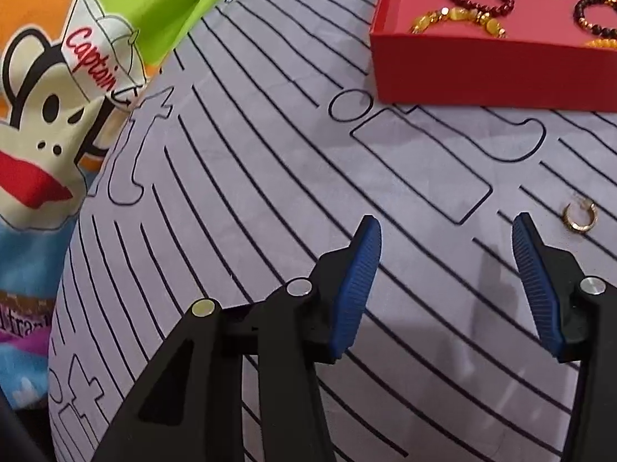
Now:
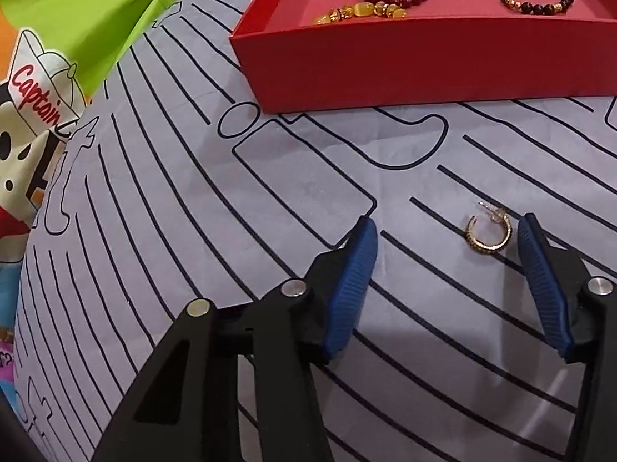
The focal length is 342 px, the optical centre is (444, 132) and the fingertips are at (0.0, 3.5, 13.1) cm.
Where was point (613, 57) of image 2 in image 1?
out of view
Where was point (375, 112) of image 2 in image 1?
[484, 112]
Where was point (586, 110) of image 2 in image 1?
out of view
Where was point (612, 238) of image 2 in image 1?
out of view
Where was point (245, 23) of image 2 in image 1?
[379, 20]
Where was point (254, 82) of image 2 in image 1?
[380, 75]
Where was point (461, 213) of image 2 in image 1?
[558, 201]
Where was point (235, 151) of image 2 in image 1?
[353, 135]
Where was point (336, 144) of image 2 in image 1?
[455, 137]
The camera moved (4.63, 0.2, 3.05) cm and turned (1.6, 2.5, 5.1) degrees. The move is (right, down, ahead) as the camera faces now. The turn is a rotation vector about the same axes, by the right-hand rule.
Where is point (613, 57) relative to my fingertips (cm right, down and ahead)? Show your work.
In image 1: out of view, so can't triangulate
Estimated depth ≈ 15.0 cm
Right of the camera ≈ 8.3 cm
Down from the camera ≈ -3.6 cm
Offset = (right, down, depth) − fingertips = (8.3, -3.6, 15.0) − (0.0, 3.5, 13.1) = (8.3, -7.1, 1.9) cm
Would closing now pinch that exact spot? no
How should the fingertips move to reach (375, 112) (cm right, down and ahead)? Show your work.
In image 1: (484, 112)
Lens distortion: small
With the camera's turn undone = (484, 112) rotated by (-1.6, -2.5, -5.1) degrees = (467, 119)
Shift in x = 467 − 375 = 92 px
Pixels from centre = 467 − 444 = 23 px
Depth = (focal length × move right − pixels from centre × move ahead) / shift = (342 × 4.63 − 23 × 3.05) / 92 = (1583.46 − 70.15) / 92 = 1513.31 / 92 = 16.4 cm
Right of the camera = (x − centre x) × depth / focal length = (375 − 444) × 16.4 / 342 = -3.3 cm
Down from the camera = (y − centre y) × depth / focal length = (112 − 132) × 16.4 / 342 = -1.0 cm
Offset = (right, down, depth) − fingertips = (-3.3, -1.0, 16.4) − (0.0, 3.5, 13.1) = (-3.3, -4.5, 3.3) cm
Would closing now pinch that exact spot? no
